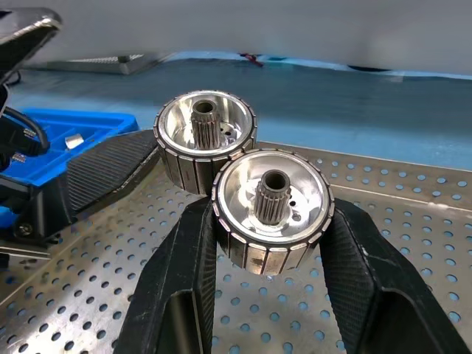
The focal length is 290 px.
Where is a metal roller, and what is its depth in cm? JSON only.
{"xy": [272, 210], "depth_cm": 8.1}
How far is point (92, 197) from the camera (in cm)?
12.3
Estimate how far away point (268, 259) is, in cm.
8.0
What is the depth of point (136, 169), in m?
0.121
